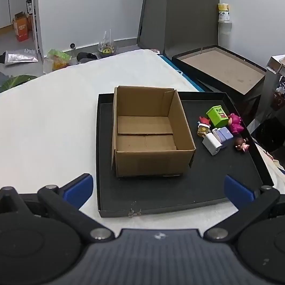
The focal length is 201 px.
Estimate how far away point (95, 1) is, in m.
1.353
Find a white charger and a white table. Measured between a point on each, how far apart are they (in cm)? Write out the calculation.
White charger: pixel (212, 145), depth ≈ 50.7 cm
White table: pixel (27, 131), depth ≈ 47.4 cm
Gap across the image ≈ 51.0 cm
Depth gap = 50.7 - 47.4 = 3.3 cm
Straight-line distance = sqrt(gap across the image^2 + depth gap^2) = sqrt(51.0^2 + 3.3^2) = 51.1 cm
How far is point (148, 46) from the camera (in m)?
1.791
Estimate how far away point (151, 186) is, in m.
0.436
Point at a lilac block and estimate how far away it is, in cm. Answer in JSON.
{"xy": [224, 135], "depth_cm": 51.7}
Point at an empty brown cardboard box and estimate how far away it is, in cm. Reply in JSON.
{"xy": [147, 133], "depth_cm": 52.4}
